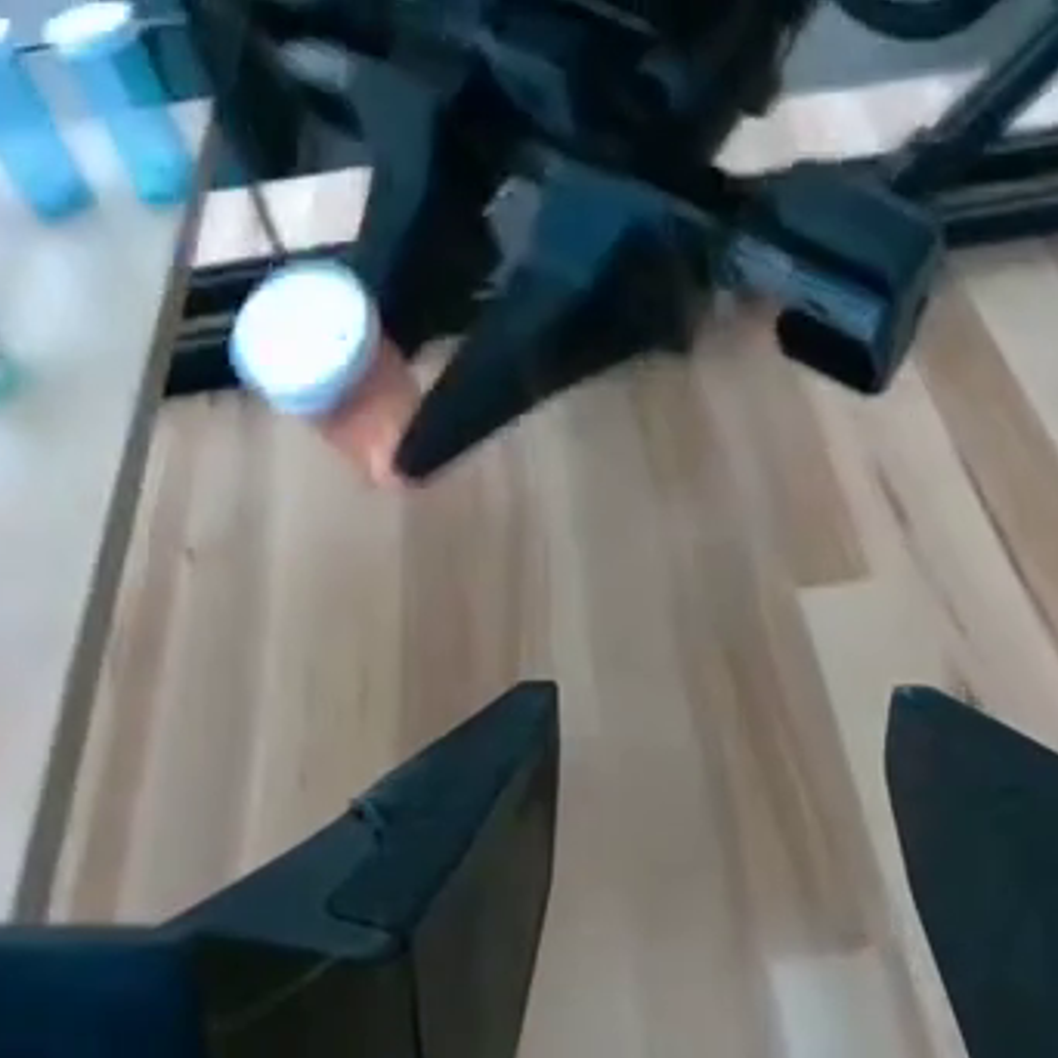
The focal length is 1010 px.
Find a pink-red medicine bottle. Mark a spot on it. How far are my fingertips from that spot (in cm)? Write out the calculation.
Where the fingertips would meet: at (743, 734), depth ≈ 11.0 cm
Pink-red medicine bottle: at (317, 360), depth ≈ 21.6 cm
Ahead = object depth - fingertip depth = 21.6 - 11.0 = 10.6 cm
Right of the fingertips ≈ -8.2 cm
Down from the fingertips ≈ -6.2 cm
Straight-line distance = √(ahead² + right² + down²) = √(10.6² + (-8.2)² + (-6.2)²) = 14.8 cm
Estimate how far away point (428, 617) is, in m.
0.420
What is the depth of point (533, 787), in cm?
8.7
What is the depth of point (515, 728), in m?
0.092
